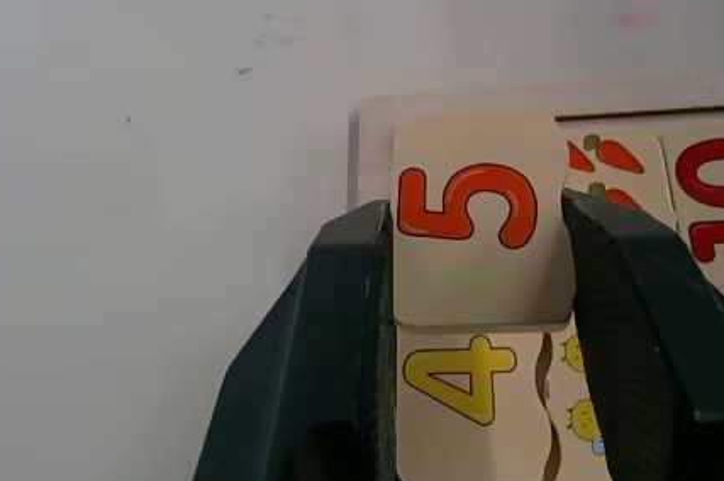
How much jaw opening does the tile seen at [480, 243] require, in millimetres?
approximately 24 mm

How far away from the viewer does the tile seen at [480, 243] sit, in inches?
approximately 3.7 in

